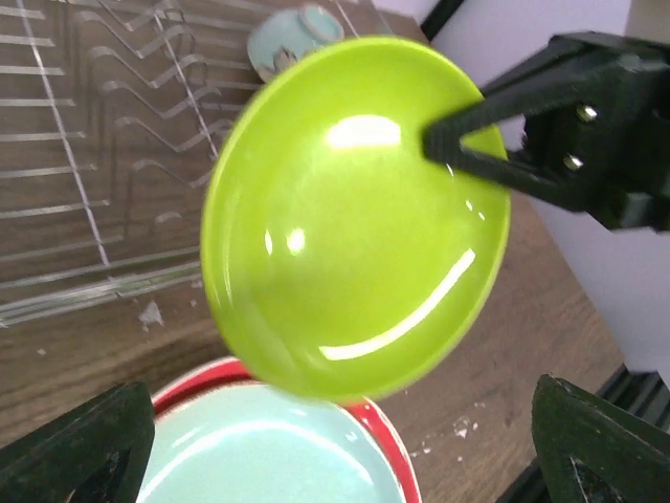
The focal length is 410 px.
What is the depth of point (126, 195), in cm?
32.5
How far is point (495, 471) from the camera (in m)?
0.390
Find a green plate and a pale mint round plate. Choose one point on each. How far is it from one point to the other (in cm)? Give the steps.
Green plate: pixel (352, 250), depth ≈ 19.3 cm
Pale mint round plate: pixel (247, 442), depth ≈ 24.8 cm
Difference in the image plane ≈ 13.2 cm
Depth difference = 24.8 - 19.3 = 5.5 cm
Distance = sqrt(difference in the image plane^2 + depth difference^2) = sqrt(13.2^2 + 5.5^2) = 14.3 cm
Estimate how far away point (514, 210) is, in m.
0.643
